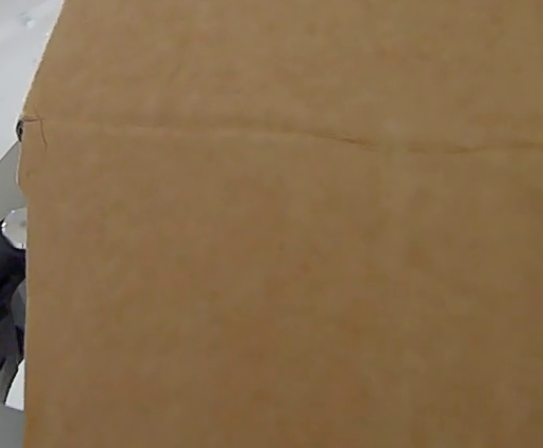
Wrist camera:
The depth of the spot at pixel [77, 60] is 6.2 centimeters.
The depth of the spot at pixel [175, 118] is 6.6 centimeters.
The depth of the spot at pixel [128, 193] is 6.1 centimeters.
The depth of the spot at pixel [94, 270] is 5.9 centimeters.
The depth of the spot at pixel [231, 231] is 6.5 centimeters.
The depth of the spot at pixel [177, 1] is 6.9 centimeters.
